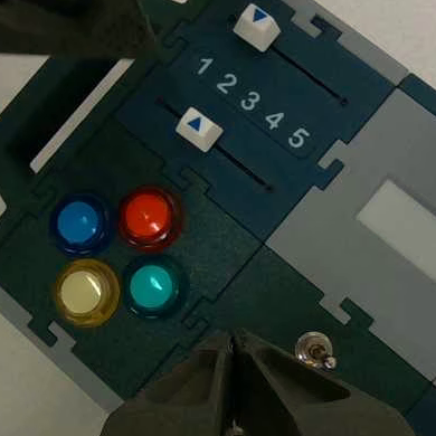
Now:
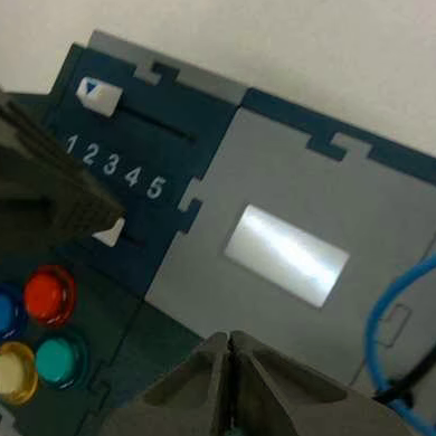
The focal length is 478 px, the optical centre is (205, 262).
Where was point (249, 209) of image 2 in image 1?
[388, 183]
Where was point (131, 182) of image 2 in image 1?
[271, 125]
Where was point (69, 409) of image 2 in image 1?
[152, 341]
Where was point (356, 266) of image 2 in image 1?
out of view
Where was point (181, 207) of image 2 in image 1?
[322, 164]
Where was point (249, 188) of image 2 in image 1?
[393, 164]
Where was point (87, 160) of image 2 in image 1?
[221, 88]
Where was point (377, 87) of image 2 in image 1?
out of view
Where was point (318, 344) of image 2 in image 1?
[432, 315]
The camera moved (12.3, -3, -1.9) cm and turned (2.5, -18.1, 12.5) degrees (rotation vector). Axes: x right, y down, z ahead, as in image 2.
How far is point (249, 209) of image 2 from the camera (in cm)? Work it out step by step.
Match in image 1: (388, 183)
Lens distortion: small
With the camera's turn undone = (388, 183) rotated by (-2.5, 18.1, -12.5) degrees = (563, 128)
Shift in x = 563 - 249 = 314 px
Pixels from centre = 563 - 205 = 358 px
Depth = (focal length · move right - pixels from centre · move ahead) / shift = (478 · 12.3 - 358 · (-1.9)) / 314 = (5879.4 - (-680.2)) / 314 = 6559.6 / 314 = 20.9 cm
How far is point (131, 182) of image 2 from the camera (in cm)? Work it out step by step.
Match in image 1: (271, 125)
Lens distortion: small
With the camera's turn undone = (271, 125) rotated by (-2.5, 18.1, -12.5) degrees = (401, 107)
Shift in x = 401 - 131 = 270 px
Pixels from centre = 401 - 205 = 196 px
Depth = (focal length · move right - pixels from centre · move ahead) / shift = (478 · 12.3 - 196 · (-1.9)) / 270 = (5879.4 - (-372.4)) / 270 = 6251.8 / 270 = 23.2 cm
